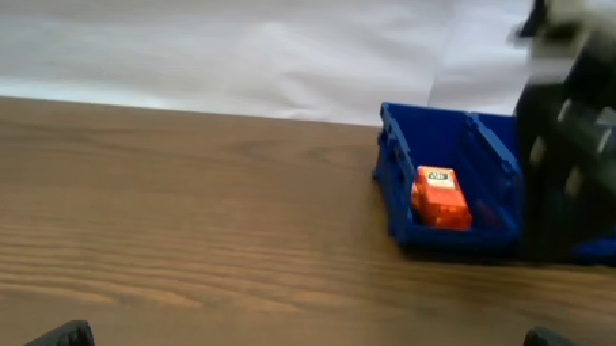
What is the depth value of the orange candy @ [440, 198]?
(1) 630 millimeters
(2) 391 millimeters
2
How wide is the orange candy @ [440, 198], so I know how far to open the claw?
(1) 99 millimeters
(2) 46 millimeters
(3) 215 millimeters
2
